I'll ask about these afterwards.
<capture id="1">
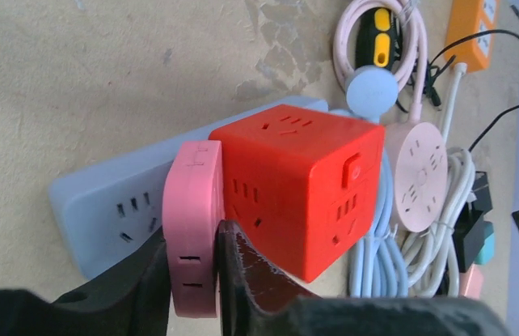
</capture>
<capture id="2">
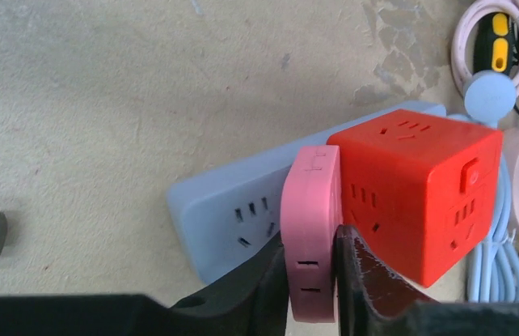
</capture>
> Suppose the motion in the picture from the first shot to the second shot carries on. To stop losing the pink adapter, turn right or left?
Right.
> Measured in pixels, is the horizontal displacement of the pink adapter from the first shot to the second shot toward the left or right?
Right.
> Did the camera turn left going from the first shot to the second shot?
Yes.
